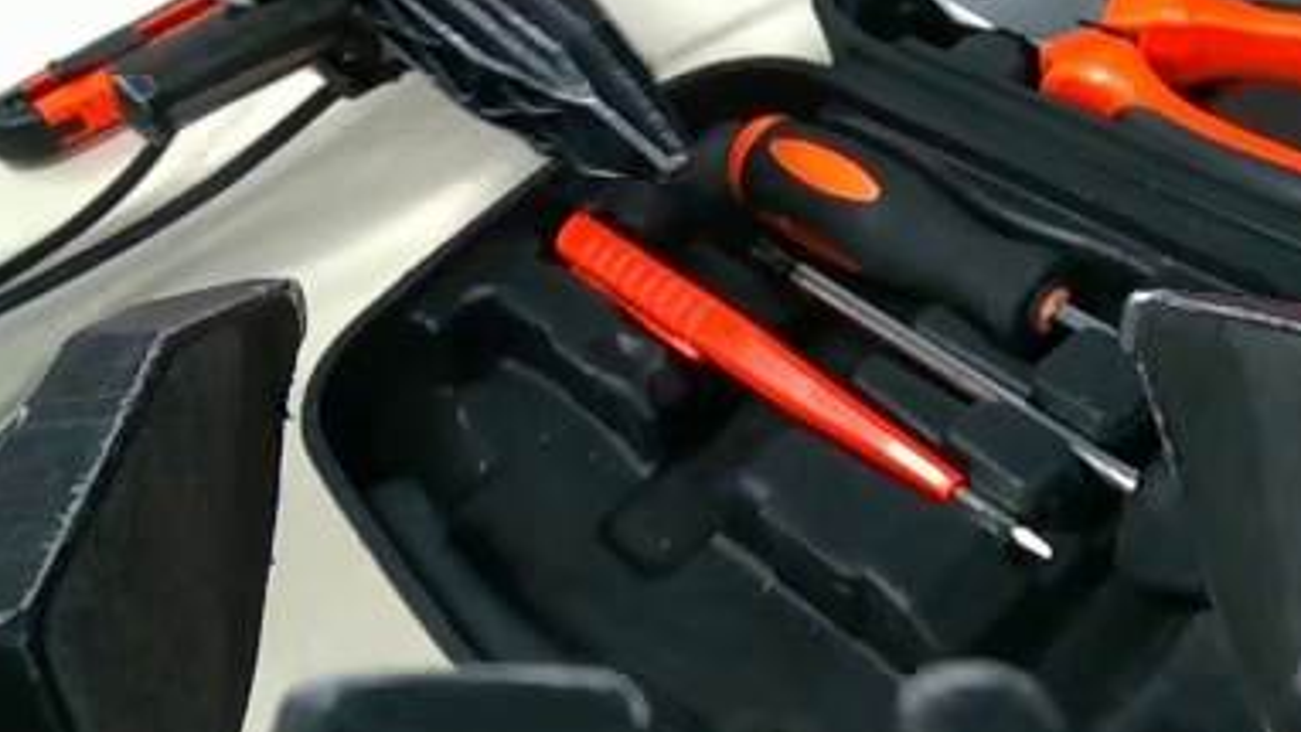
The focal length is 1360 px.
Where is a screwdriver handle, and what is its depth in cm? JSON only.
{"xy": [853, 205], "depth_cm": 26.4}
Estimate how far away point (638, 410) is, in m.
0.25
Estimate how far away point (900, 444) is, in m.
0.23
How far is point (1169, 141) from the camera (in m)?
0.25
